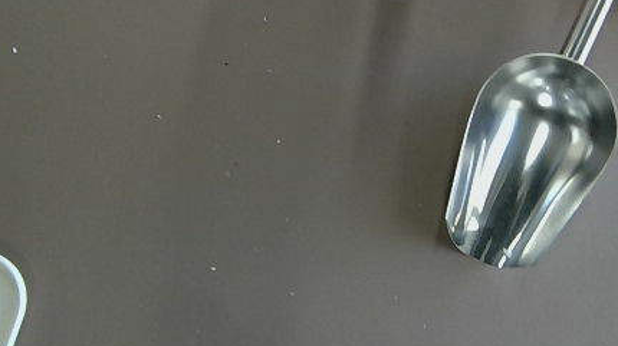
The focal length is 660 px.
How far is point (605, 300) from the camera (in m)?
0.460
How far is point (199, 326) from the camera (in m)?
0.438
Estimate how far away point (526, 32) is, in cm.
50.5
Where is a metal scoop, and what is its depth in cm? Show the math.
Position in the image: (543, 129)
Opposite edges: (494, 71), (617, 133)
Apparent size = √((617 − 494)² + (133 − 71)²) = 138 px
Physical size ≈ 9.2 cm
Depth = focal length × physical size / apparent size = 660 × 9.2 / 138 = 44.0 cm
